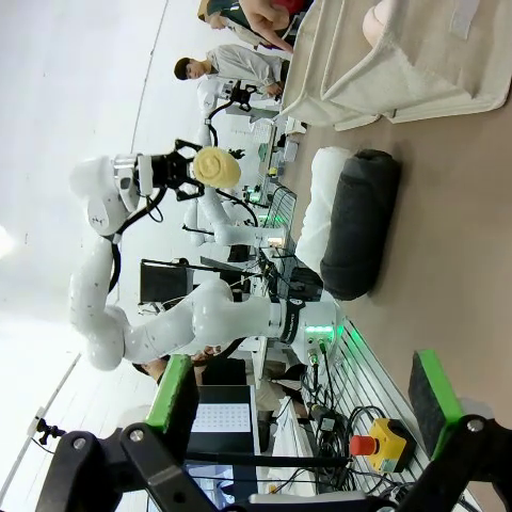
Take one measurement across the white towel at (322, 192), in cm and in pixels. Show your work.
True size ≈ 21.0 cm
Edge pixels: (304, 262), (334, 147)
Size in pixels = sqrt((334 - 304)^2 + (262 - 147)^2) = 119 px
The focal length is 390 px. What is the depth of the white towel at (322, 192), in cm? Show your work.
Distance from the camera = focal length * true size / size in pixels = 390 * 21.0 / 119 = 68.8 cm
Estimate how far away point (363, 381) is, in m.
0.870
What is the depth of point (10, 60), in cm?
316.1
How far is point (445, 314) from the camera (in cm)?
37.2
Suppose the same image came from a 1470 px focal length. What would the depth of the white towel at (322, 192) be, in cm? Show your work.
Distance from the camera = focal length * true size / size in pixels = 1470 * 21.0 / 119 = 259.4 cm
